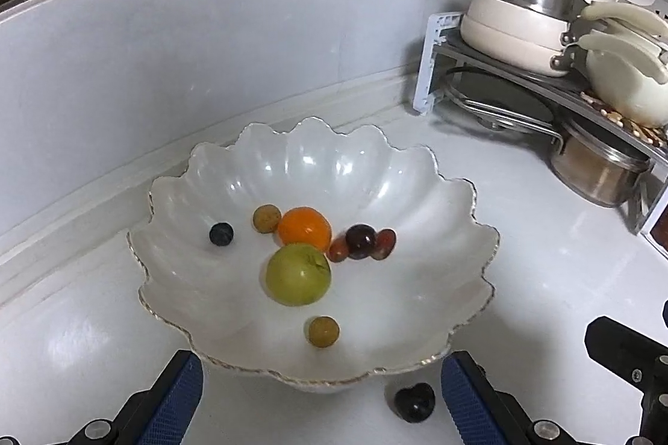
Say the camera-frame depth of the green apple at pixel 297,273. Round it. The depth is 27 cm.
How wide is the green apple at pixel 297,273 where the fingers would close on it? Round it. It measures about 5 cm.
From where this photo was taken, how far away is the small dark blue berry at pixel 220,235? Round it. 32 cm from the camera.
